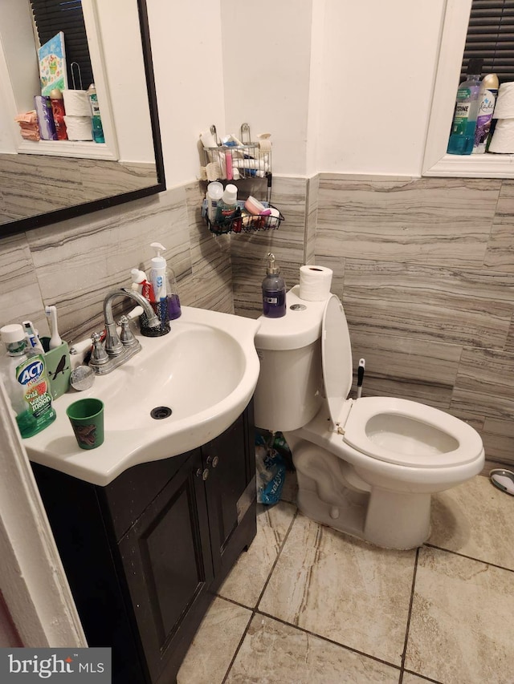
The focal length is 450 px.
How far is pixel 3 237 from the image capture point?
0.91 m

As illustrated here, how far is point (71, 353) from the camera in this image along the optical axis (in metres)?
1.04

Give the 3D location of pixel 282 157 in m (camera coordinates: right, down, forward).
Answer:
(0.09, -0.66, 1.61)

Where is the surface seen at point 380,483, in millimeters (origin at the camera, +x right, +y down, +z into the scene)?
(419, 483, 1524)

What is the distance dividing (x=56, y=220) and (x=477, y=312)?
1.48 meters

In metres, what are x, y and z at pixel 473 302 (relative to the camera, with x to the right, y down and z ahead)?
(0.82, -0.15, 1.71)

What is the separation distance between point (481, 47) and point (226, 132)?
89 cm

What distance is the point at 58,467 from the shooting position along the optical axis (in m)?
0.83

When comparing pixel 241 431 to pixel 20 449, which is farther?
pixel 241 431

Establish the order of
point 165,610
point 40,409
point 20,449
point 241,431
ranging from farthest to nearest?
point 241,431 > point 165,610 > point 40,409 > point 20,449

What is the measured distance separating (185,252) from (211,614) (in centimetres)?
120

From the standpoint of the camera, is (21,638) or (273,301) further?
(273,301)

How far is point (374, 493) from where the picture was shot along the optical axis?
162 cm

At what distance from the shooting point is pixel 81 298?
1138 millimetres

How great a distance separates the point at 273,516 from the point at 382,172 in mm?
1385

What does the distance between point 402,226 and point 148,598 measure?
1.45 meters

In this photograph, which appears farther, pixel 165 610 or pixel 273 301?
pixel 273 301

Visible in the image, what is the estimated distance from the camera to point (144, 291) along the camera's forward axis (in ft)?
4.06

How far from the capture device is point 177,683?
128 cm

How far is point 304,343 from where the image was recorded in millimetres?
1424

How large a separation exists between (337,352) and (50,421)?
101 cm

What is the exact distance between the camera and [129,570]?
94 centimetres

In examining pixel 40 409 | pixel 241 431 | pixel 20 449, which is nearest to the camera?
pixel 20 449
